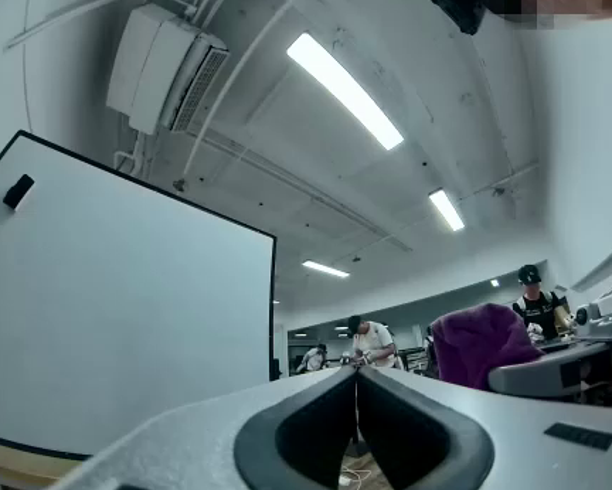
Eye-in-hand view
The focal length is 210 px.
**Question:** What distance is there between pixel (367,330) and pixel (340,70)? Answer in metres.
**Answer:** 2.47

**Question:** Tell me how far into the scene pixel (462,286) sits, measured from the camera. Answer in metres.
**Answer:** 3.41

**Question:** Next: pixel (281,123) or pixel (424,225), which is closer to the camera?
**Answer:** pixel (281,123)

**Question:** Which of pixel (367,330) and pixel (224,274) is at the greater distance from the camera?
**Answer:** pixel (367,330)

**Question:** Find the distance between pixel (529,116) and the camera. Answer in metres.
**Answer:** 1.38

**Question:** distance from pixel (281,123) to pixel (462,286)? Answer in metres.
**Answer:** 4.15

